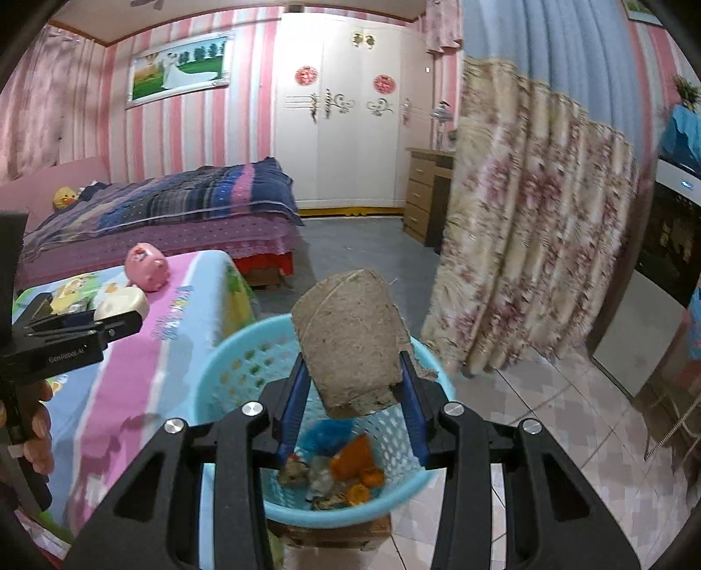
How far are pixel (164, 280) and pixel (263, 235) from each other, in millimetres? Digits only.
754

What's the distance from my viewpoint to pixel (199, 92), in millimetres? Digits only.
2026

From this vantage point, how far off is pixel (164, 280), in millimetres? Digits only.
393

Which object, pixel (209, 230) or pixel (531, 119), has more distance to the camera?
pixel (209, 230)

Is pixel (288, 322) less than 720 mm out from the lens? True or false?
True.

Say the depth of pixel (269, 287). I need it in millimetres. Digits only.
1363

